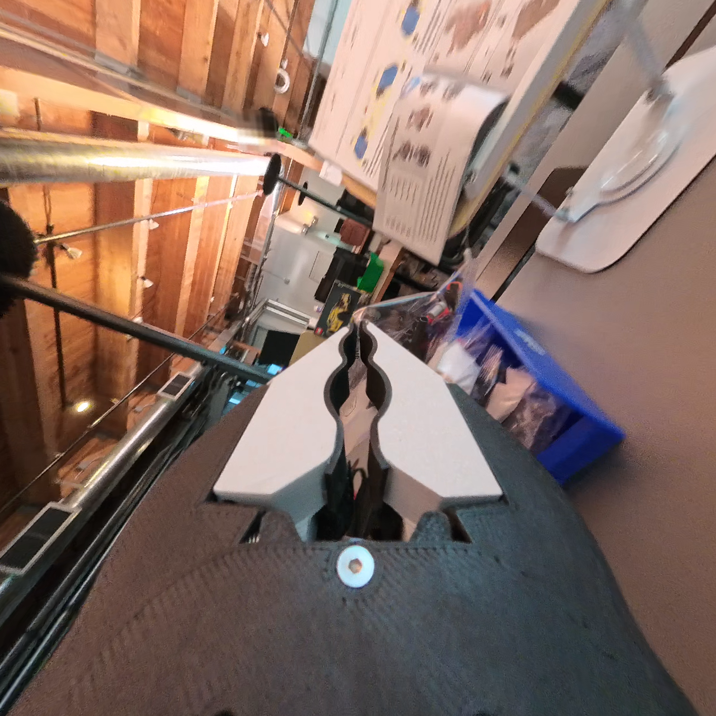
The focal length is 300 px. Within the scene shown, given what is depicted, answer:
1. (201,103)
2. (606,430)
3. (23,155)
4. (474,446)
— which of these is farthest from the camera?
(201,103)

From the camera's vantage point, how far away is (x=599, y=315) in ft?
1.031

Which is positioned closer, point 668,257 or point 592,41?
point 668,257

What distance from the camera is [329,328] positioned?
6.722 ft

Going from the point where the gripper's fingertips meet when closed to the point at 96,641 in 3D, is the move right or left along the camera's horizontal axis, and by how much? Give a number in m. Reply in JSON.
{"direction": "left", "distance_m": 0.038}

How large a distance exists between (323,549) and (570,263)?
450mm

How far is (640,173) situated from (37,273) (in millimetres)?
4108

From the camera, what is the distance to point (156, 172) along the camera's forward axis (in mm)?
2564

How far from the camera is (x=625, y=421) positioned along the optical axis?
253 mm

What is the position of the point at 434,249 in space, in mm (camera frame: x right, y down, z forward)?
(93, -133, 367)

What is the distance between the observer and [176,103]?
2832mm

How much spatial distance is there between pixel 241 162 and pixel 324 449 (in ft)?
17.106

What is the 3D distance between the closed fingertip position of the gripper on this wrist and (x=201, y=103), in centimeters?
505.4

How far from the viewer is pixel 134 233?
326.8cm

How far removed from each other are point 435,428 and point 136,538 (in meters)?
0.068

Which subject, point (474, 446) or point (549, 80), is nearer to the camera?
point (474, 446)

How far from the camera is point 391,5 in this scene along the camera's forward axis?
1.207 ft

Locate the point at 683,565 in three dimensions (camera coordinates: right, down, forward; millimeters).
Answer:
(206, 132, 191)

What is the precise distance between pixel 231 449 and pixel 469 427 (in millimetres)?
61

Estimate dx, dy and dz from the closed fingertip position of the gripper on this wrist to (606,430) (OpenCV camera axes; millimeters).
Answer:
(184, 70, 71)

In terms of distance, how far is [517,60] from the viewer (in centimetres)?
27.7

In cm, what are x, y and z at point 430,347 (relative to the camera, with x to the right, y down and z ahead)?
(3.7, -0.5, 15.4)

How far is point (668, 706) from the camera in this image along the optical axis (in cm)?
3.9

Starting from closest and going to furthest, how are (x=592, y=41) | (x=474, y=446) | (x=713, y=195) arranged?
(x=474, y=446)
(x=713, y=195)
(x=592, y=41)

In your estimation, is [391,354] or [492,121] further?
[492,121]

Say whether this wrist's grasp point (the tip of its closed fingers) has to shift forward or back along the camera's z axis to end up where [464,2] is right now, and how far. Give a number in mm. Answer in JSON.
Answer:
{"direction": "forward", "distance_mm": 153}

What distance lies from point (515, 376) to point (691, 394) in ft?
0.396
